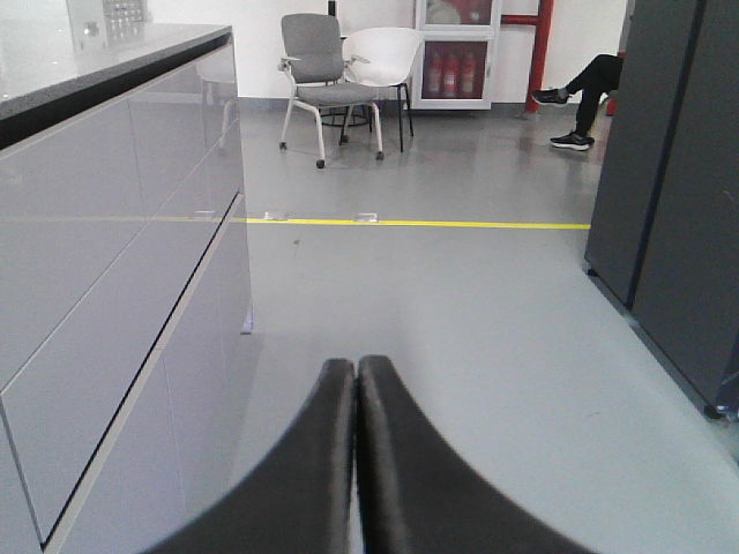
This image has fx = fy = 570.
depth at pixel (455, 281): 2.23 metres
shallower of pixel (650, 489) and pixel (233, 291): pixel (650, 489)
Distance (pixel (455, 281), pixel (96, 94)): 1.74 metres
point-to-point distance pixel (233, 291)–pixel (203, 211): 0.39 metres
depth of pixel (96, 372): 0.69 metres
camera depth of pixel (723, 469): 1.36 metres
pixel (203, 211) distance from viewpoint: 1.20 metres
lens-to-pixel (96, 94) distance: 0.66 metres
